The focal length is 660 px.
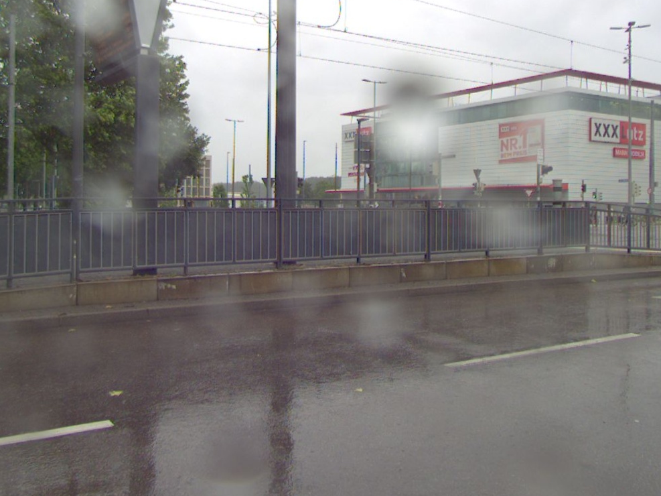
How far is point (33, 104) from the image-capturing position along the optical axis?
111 feet

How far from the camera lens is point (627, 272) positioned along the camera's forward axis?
42.9ft

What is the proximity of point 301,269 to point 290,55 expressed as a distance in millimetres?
3035

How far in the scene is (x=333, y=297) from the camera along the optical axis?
357 inches

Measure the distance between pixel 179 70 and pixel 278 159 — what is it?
108ft

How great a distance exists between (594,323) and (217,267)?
8647 mm

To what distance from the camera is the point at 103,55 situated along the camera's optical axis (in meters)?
8.82

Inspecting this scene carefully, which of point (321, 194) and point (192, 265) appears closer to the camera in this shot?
point (192, 265)

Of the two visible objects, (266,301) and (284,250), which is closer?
(266,301)

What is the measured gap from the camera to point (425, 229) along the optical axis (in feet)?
35.8

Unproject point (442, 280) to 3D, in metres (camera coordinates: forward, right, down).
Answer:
(10.37, 1.69, 0.47)

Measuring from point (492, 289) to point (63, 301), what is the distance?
6.60 meters

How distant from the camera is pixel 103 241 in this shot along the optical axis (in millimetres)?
7755

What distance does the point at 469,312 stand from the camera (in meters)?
11.5

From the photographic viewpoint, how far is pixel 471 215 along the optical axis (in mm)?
11609

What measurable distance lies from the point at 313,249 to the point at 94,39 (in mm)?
4326

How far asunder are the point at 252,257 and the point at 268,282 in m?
0.41

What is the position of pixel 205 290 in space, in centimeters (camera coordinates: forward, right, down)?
(847, -163, 53)

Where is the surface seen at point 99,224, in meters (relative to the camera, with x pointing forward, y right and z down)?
(7.78, -2.80, -0.27)

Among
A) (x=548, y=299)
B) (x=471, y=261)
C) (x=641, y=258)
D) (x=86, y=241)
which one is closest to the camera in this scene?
(x=86, y=241)

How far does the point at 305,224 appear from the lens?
9551mm

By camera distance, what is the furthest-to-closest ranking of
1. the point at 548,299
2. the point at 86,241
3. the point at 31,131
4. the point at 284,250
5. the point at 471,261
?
1. the point at 31,131
2. the point at 548,299
3. the point at 471,261
4. the point at 284,250
5. the point at 86,241

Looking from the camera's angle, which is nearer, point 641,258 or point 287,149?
point 287,149
